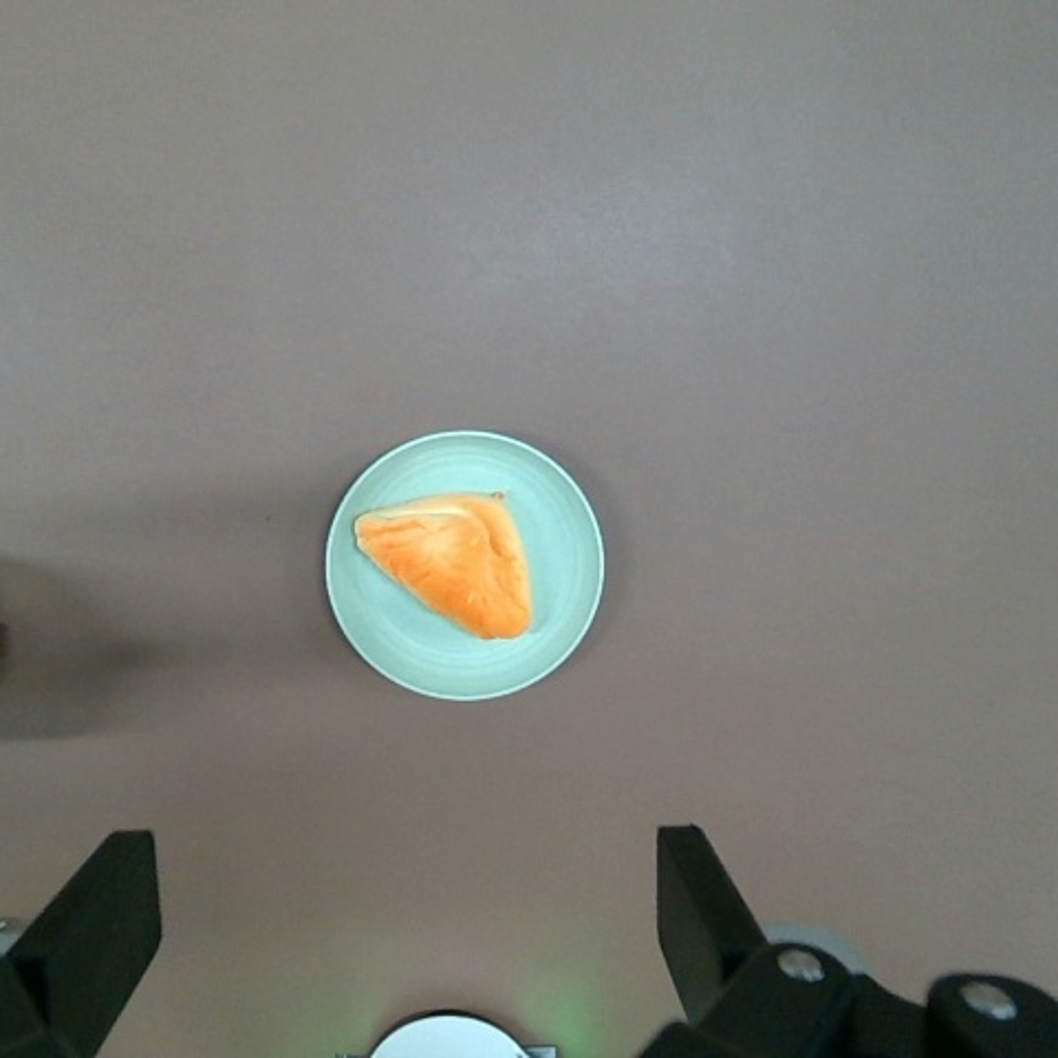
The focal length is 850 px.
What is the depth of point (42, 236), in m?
0.586
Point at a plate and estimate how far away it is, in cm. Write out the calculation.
Location: (393, 629)
Edges: (327, 565), (602, 565)
Span in the image = 602 − 327 = 275 px
True span ≈ 20.0 cm
Distance = focal length × true span / span in the image = 850 × 20.0 / 275 = 61.8 cm
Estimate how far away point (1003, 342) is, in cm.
60.5
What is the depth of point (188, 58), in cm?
56.4
